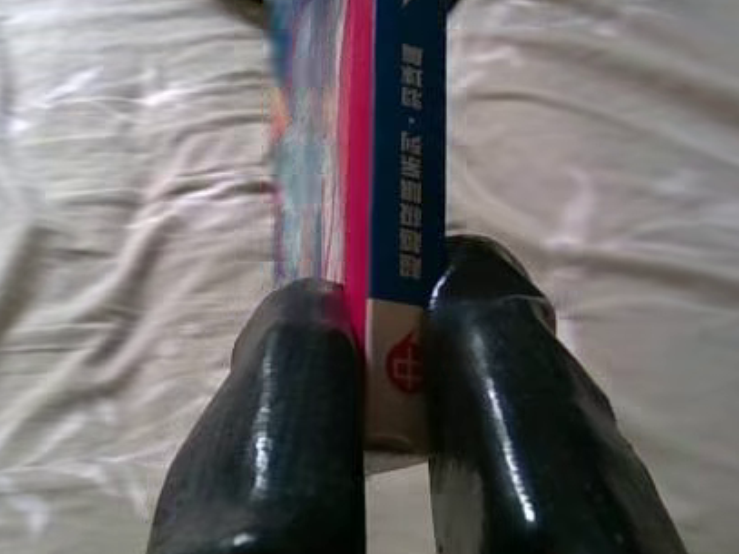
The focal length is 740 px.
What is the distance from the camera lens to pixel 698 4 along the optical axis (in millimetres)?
534

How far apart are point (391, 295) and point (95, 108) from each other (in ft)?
2.217

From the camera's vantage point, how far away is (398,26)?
8.7 centimetres

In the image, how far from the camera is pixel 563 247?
42.4cm

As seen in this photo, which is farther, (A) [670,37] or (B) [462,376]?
(A) [670,37]

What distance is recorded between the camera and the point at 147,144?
64.4 centimetres

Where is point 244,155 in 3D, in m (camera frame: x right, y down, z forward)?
(-0.111, -0.106, 0.632)

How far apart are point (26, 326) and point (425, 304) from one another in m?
0.493

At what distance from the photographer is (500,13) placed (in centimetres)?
56.7

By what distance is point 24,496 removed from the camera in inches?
16.48

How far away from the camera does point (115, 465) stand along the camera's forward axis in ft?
1.417

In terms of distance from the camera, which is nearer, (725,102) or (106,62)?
(725,102)

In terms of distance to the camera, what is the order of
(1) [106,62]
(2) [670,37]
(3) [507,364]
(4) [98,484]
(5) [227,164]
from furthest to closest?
(1) [106,62] → (5) [227,164] → (2) [670,37] → (4) [98,484] → (3) [507,364]

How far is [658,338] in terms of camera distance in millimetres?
371

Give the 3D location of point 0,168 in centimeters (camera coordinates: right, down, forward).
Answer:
(-32.4, -9.5, 62.5)

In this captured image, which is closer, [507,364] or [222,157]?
[507,364]

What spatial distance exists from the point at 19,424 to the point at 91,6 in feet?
1.741

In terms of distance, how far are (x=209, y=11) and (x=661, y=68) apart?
1.623ft

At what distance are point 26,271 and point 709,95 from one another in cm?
49.4

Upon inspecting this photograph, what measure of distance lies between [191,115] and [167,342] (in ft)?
0.863

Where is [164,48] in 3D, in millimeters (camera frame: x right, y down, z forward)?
(-213, -236, 744)

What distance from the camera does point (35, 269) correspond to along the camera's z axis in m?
0.542

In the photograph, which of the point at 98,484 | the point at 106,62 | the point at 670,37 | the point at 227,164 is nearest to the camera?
the point at 98,484
